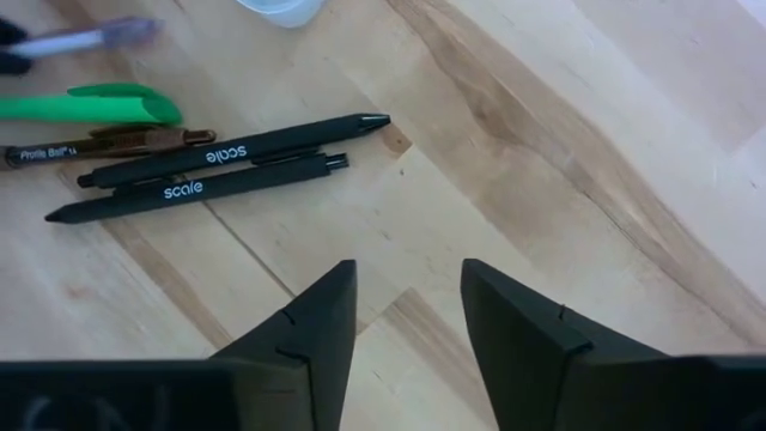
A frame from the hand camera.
**Question:** to point at the green pen near [117, 103] how must the gripper move in left right and up down
**Answer:** 127 millimetres to the left, 42 millimetres up

**Question:** Determine the axial distance between the fingertips and the pale purple pen near [115, 34].
**Answer:** Roughly 103 millimetres

**Question:** Please report the left/right offset of the brown pen near [123, 141] from the gripper.
**Answer:** 128 millimetres to the left

**Question:** Which side would I find the dark pen near [285, 141] on relative to my fingers, left or right?
**Answer:** Left

**Question:** To get my fingers lined up with the pale purple pen near [115, 34], which way and how far do I move sideways?
**Answer:** 135 millimetres to the left

